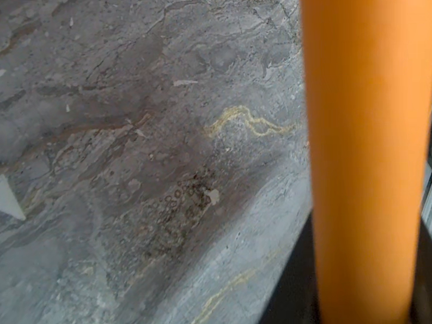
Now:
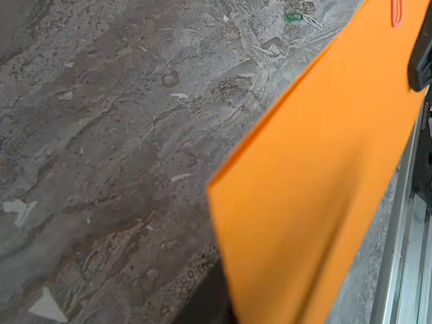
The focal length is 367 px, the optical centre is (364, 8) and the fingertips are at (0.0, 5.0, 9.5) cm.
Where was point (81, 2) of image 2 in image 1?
out of view
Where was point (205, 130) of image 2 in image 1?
[222, 36]
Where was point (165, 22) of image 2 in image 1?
out of view
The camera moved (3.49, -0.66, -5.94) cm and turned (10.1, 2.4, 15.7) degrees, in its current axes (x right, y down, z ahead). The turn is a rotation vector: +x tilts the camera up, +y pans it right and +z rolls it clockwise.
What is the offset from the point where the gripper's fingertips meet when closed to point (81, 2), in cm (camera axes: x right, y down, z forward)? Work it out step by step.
In image 1: out of view, so can't triangulate
Depth by eye ≈ 25.4 cm
Right of the camera = (x - centre x) × depth / focal length = (81 - 364) × 25.4 / 367 = -19.6 cm
Down from the camera = (y - centre y) × depth / focal length = (2 - 8) × 25.4 / 367 = -0.4 cm
From the fingertips = (right, down, depth) - fingertips = (-19.6, -0.4, 25.4) - (0.0, 5.0, 9.5) = (-19.6, -5.4, 15.9) cm
Between the fingers? no
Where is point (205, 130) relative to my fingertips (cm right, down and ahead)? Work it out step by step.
In image 1: (222, 36)
Lens distortion: small
With the camera's turn undone = (222, 36) rotated by (-10.1, -2.4, -15.7) degrees = (221, 145)
Parallax in x = 221 - 205 = 16 px
Pixels from centre = 221 - 364 = -143 px
Depth = (focal length × move right - pixels from centre × move ahead) / parallax = (367 × 3.49 - (-143) × (-5.94)) / 16 = (1280.83 - 849.42) / 16 = 431.41 / 16 = 27.0 cm
Right of the camera ≈ -11.6 cm
Down from the camera ≈ 8.4 cm
From the fingertips = (right, down, depth) - fingertips = (-11.6, 8.4, 27.0) - (0.0, 5.0, 9.5) = (-11.6, 3.4, 17.5) cm
Between the fingers? no
